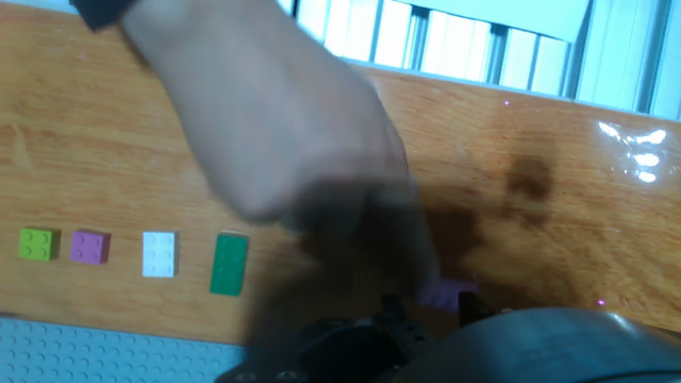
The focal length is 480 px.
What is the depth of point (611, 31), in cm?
27.4
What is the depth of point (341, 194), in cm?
21.0
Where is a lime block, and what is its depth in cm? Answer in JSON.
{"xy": [38, 244], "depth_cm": 25.5}
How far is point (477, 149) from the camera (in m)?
0.27
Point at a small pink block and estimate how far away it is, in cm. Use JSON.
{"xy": [447, 293], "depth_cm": 27.8}
